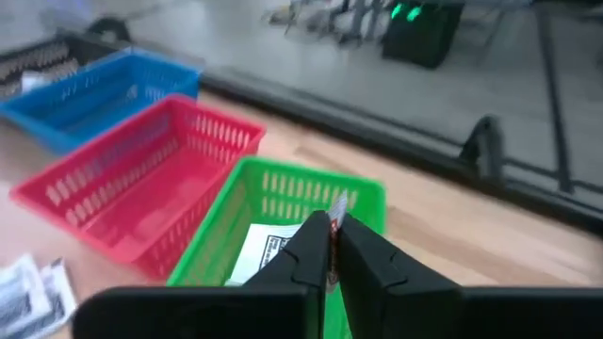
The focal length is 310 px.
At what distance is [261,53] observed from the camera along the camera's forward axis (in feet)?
8.640

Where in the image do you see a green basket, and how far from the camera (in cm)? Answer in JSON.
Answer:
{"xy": [259, 242], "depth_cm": 23.5}

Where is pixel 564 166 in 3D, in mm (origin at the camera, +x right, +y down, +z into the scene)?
(1499, -13, 1736)

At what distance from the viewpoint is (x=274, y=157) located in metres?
0.326

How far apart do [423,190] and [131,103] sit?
358 mm

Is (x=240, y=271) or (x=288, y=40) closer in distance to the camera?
(x=240, y=271)

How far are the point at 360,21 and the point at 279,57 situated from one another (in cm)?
92.8

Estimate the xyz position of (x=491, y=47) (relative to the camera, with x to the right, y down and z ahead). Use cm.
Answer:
(169.7, -108.4, 272.9)

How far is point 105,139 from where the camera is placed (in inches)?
9.86

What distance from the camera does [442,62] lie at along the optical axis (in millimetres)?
2672

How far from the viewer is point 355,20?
9.539ft

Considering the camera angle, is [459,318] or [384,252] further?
[384,252]

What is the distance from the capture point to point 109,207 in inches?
10.35

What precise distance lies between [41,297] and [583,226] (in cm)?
43.5

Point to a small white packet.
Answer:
(334, 212)

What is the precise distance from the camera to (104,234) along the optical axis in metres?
0.245

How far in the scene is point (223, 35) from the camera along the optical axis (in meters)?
2.896

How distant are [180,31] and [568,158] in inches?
120.42

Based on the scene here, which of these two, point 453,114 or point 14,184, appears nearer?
point 14,184
